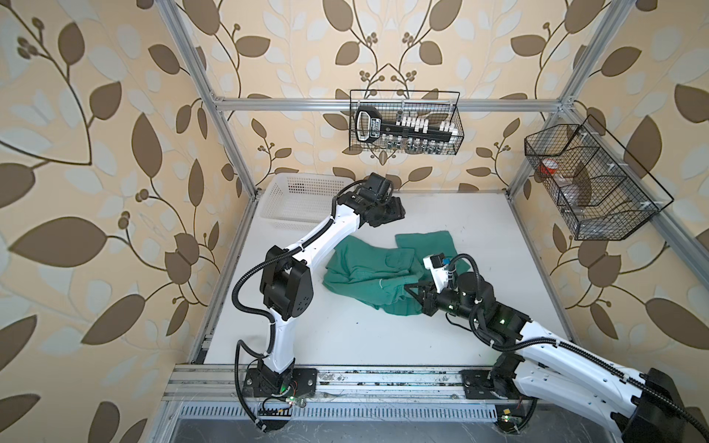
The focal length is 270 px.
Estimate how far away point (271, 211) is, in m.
1.10
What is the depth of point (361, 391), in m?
0.75
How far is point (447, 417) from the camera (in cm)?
71.1
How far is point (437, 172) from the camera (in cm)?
118.8
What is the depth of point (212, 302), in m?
0.96
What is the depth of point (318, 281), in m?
0.95
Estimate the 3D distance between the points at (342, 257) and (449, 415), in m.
0.53
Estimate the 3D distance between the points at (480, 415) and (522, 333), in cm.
33.6
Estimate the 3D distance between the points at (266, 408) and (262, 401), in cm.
3.2
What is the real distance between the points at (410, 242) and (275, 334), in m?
0.62
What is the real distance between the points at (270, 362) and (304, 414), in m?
0.21
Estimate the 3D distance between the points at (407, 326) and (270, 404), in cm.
44.4
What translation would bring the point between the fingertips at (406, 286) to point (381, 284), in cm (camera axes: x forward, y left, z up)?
0.6, 6.8, 0.6
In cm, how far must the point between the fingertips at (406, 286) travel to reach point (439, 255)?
14.8
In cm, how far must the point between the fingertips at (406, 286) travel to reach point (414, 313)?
16.7
